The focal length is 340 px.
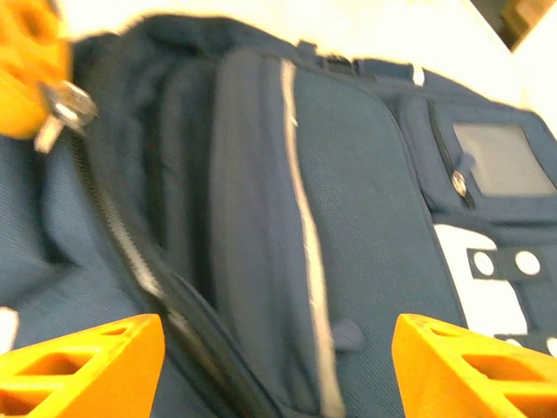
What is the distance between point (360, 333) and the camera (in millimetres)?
177

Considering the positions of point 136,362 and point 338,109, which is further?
point 338,109

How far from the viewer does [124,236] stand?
4.36 inches

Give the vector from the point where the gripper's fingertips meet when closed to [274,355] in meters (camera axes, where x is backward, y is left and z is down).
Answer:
(-0.063, 0.002, 0.035)

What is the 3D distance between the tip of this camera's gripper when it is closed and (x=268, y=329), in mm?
73

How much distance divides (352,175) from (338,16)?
0.35 meters

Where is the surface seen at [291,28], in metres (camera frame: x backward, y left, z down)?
(-0.455, -0.021, -0.238)

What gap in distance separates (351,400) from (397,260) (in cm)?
8.3

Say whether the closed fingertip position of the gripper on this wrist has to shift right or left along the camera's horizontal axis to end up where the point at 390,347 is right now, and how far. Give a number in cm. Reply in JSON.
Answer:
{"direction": "right", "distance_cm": 5.9}

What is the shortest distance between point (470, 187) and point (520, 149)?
0.07m

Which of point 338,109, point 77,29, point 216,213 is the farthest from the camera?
point 77,29

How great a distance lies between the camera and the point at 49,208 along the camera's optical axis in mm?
124

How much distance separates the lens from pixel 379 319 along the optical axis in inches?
7.25

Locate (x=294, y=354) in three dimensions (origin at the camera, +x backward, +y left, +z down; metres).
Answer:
(-0.159, -0.008, 0.069)

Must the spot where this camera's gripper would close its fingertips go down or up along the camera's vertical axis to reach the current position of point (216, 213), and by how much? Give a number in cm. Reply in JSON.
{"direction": "up", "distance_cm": 3.0}

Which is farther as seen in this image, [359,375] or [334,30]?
[334,30]

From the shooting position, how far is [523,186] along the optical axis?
0.28m

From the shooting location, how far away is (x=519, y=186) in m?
0.28

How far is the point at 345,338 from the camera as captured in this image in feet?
0.57

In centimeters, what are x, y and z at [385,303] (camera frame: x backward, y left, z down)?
(-19.0, -6.0, 5.4)

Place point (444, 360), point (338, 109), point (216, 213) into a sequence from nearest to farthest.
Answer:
1. point (444, 360)
2. point (216, 213)
3. point (338, 109)

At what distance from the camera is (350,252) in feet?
0.66

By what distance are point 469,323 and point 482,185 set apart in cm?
12.0

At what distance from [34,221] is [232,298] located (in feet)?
0.29

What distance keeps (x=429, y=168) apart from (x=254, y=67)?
0.526 ft

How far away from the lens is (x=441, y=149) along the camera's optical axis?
0.29m
